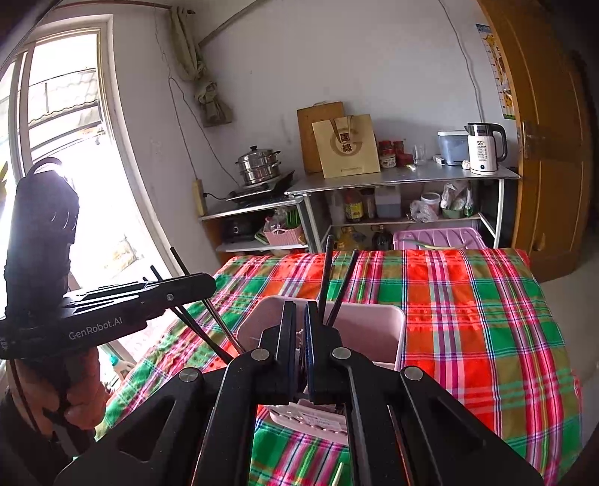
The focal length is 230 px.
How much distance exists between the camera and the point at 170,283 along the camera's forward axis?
0.140m

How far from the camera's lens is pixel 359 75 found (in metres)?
1.062

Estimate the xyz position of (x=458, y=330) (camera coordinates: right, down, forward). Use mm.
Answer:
(240, 118, 267)

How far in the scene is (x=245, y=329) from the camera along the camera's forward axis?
218 mm

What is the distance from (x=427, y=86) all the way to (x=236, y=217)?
1.515 meters

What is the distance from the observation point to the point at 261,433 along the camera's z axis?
0.717 ft

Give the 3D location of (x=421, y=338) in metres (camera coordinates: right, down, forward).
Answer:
(0.180, 0.128, 0.284)

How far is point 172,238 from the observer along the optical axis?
124.5cm

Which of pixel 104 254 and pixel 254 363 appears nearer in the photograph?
pixel 254 363

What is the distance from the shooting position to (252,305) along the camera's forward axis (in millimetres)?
461

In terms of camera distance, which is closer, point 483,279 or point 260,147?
point 483,279

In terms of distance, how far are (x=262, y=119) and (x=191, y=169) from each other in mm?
595

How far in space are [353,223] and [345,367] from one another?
1.406 meters

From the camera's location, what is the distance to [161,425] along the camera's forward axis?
1.78 inches

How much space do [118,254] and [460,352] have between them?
4.299 m

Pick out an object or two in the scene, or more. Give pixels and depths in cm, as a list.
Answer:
- pink plastic holder (374,329): 20.0 cm

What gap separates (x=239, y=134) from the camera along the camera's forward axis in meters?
1.508

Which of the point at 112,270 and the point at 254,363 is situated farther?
the point at 112,270
